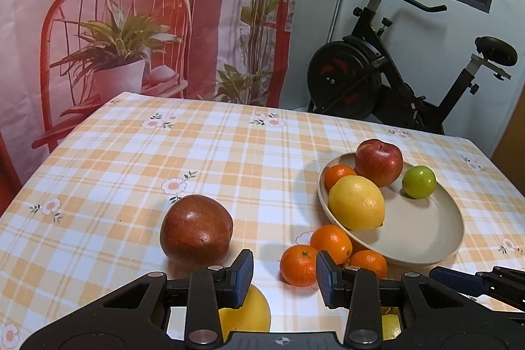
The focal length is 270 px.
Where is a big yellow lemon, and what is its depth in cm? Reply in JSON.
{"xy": [354, 200], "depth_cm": 26.1}
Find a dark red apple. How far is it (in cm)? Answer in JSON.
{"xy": [378, 159], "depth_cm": 31.4}
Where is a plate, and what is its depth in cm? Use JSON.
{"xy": [423, 232], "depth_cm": 29.9}
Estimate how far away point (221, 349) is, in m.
0.055
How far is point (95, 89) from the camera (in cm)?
47.5
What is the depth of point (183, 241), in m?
0.191
